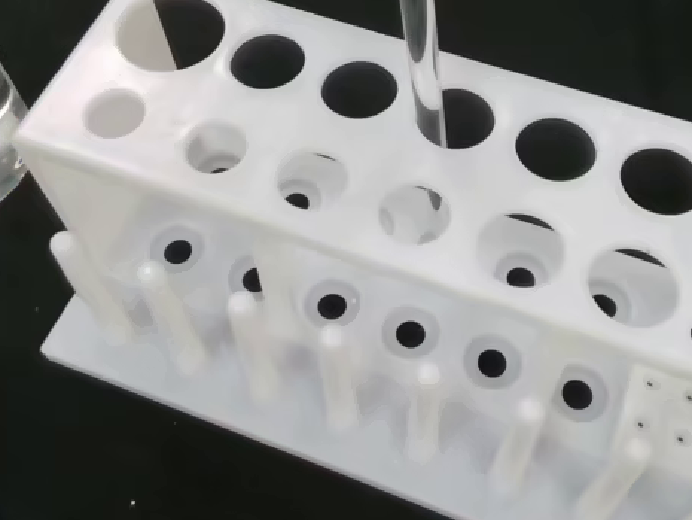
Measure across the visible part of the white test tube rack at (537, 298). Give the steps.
Physical span ~ 13.2 cm
Opposite edges: (383, 490), (504, 70)
Span in pixels = sqrt((504 - 383)**2 + (490 - 70)**2) = 437 px
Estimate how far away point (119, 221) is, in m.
0.303
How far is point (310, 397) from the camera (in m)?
0.291
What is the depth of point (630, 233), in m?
0.229
